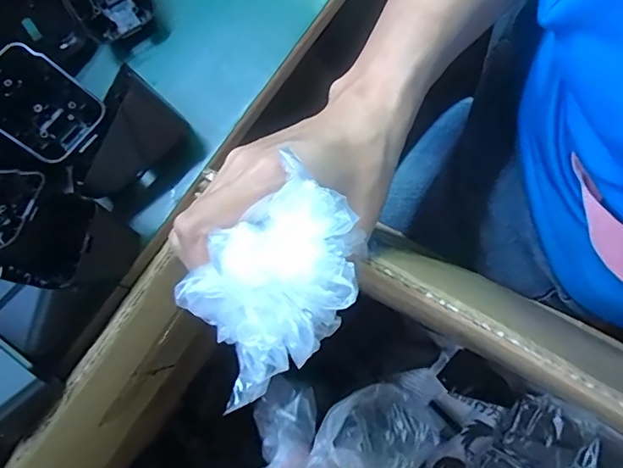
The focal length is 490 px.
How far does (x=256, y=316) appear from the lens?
0.664 ft

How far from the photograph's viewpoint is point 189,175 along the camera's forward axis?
0.926ft

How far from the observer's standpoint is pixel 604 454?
1.486 ft

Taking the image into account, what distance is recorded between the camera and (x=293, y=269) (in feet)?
0.618

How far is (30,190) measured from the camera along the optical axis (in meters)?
0.241

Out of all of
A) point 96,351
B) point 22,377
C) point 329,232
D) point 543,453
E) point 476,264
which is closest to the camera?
point 329,232

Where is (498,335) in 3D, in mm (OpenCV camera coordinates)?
(90, 49, 238)

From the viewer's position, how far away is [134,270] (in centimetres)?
27.9

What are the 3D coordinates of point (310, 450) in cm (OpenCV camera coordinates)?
(-0.1, 14.0, 31.9)

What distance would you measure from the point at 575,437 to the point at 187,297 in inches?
16.87

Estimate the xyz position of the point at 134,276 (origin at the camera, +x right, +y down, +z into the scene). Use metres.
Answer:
(-0.101, 0.024, 0.280)

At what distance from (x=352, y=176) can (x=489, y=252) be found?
20.9 centimetres

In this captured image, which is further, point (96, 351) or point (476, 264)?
point (476, 264)

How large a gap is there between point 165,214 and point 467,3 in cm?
20.3

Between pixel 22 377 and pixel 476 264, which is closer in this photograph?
pixel 22 377

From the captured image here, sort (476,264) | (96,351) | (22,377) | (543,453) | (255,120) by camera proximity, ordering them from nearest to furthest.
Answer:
(22,377) < (96,351) < (255,120) < (476,264) < (543,453)

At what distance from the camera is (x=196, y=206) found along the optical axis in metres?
0.204

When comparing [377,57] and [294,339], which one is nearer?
[294,339]

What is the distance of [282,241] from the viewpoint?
0.192 meters

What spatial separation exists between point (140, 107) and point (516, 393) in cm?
44.7

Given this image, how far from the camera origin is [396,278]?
0.819 ft

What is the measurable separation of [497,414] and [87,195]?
1.503 feet

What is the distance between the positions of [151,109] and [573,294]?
12.98 inches
